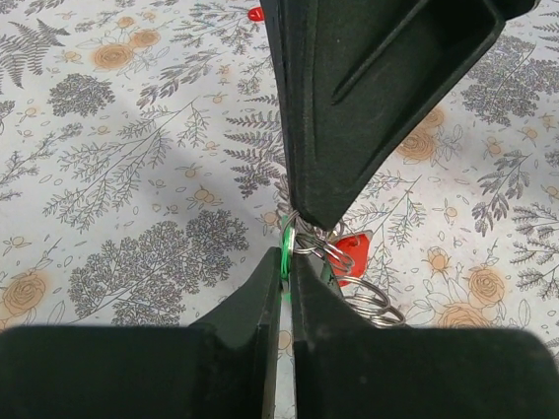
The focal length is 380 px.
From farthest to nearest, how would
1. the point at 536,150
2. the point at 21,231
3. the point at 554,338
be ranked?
1. the point at 536,150
2. the point at 21,231
3. the point at 554,338

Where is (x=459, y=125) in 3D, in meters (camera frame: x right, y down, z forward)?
(0.174, -0.081, 0.362)

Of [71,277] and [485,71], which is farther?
[485,71]

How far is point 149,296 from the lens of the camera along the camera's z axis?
27.3 cm

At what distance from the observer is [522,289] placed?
280 millimetres

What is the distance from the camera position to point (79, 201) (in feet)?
1.020

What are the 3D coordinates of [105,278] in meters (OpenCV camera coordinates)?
(-0.124, 0.049, 0.279)

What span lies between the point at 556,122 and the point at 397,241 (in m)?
0.225

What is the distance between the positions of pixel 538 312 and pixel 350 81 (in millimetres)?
262

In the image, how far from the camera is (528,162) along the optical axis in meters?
0.342

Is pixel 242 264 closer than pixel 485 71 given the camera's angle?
Yes

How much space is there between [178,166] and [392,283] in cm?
19.9

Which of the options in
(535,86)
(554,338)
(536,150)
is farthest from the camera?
(535,86)

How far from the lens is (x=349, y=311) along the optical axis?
3.40 inches

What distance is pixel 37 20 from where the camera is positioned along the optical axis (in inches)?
16.81

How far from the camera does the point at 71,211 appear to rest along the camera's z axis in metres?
0.307

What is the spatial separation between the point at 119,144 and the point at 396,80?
28.9 centimetres

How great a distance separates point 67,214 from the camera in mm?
305

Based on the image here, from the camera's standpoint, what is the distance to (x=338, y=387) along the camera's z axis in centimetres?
3.3

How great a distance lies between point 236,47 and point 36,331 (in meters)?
0.420

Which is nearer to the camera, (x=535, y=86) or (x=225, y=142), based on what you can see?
(x=225, y=142)

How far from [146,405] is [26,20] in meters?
0.527

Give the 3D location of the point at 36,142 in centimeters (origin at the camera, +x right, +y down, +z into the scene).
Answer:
(-21.2, -5.9, 34.0)
